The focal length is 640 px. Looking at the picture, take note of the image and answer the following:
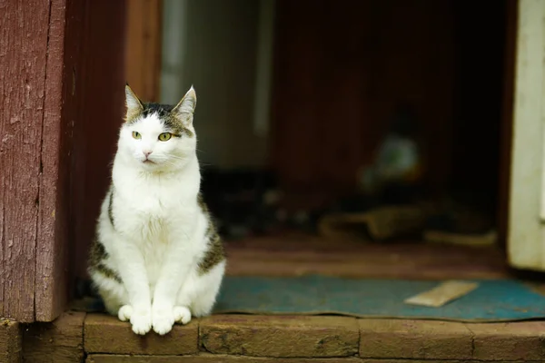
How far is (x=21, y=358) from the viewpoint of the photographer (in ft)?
8.35

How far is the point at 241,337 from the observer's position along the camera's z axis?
2570 millimetres

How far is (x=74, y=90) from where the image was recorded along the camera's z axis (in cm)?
267

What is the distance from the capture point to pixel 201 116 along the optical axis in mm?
5586

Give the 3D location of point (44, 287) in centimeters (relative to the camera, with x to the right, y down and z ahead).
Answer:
(-87, 41, 247)

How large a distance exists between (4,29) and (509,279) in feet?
9.08

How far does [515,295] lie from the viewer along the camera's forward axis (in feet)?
10.3

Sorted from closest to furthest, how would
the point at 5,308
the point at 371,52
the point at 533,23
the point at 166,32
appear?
the point at 5,308
the point at 533,23
the point at 166,32
the point at 371,52

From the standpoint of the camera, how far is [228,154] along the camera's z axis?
20.1 ft

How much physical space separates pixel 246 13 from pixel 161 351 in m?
4.46

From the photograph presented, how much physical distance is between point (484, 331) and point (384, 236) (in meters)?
2.02

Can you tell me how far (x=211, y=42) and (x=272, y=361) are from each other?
12.3 feet

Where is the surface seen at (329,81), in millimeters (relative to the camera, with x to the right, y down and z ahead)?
(610, -1079, 6906)

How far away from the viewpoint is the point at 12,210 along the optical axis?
2.46 metres

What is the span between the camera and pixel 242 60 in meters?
6.34

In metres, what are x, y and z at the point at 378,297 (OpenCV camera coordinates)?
(0.51, 0.56, 3.08)

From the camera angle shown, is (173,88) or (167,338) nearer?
(167,338)

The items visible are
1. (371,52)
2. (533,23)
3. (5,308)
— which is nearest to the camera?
(5,308)

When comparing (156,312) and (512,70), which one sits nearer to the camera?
(156,312)

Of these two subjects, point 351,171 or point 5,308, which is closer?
point 5,308

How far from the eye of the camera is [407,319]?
2.69m

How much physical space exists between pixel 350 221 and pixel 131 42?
7.35 ft

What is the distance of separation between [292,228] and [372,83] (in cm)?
248
